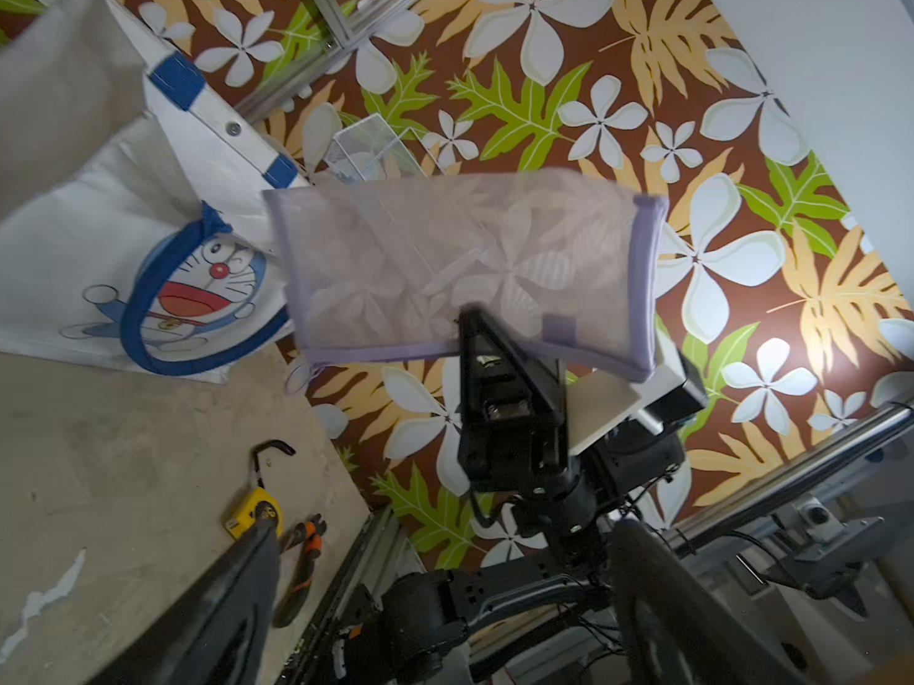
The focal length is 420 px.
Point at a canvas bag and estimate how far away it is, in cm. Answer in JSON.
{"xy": [71, 234], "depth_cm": 30.3}
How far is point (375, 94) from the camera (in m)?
0.780
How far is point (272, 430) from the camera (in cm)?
60.1
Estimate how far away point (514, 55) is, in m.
0.745
